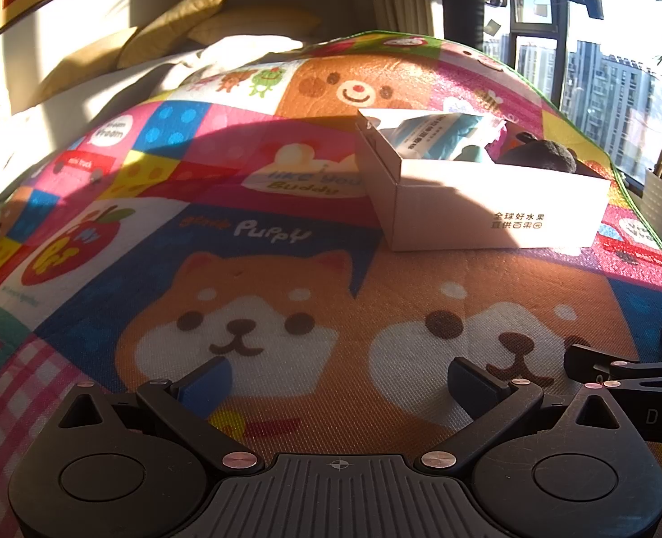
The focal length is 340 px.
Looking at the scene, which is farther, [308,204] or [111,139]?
[111,139]

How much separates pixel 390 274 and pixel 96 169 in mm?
462

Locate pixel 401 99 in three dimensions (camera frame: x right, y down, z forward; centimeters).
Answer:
(9.6, -23.5, 41.8)

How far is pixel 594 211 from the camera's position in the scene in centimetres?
22.2

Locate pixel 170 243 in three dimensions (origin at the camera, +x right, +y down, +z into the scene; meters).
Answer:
(-0.132, -0.022, 0.255)

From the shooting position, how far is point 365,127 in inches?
11.75

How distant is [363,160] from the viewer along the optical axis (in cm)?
32.3

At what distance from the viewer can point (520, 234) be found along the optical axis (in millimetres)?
233

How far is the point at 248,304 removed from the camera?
195mm

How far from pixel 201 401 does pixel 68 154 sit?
1.818ft

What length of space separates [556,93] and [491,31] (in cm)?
145.9

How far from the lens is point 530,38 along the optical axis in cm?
209.7

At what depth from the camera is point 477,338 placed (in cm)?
16.9

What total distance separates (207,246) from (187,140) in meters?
0.251

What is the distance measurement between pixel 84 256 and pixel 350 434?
26.4 centimetres

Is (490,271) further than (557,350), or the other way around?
(490,271)

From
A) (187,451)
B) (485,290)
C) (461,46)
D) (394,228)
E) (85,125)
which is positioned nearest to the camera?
(187,451)

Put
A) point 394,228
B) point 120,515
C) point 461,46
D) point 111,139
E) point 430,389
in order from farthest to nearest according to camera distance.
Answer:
point 461,46 → point 111,139 → point 394,228 → point 430,389 → point 120,515

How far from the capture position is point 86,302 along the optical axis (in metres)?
0.192

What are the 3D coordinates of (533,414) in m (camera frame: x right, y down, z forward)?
(0.056, 0.040, 0.074)

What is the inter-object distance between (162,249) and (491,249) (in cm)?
26.0

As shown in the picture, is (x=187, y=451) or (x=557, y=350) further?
(x=557, y=350)

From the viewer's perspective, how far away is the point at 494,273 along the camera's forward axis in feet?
0.710
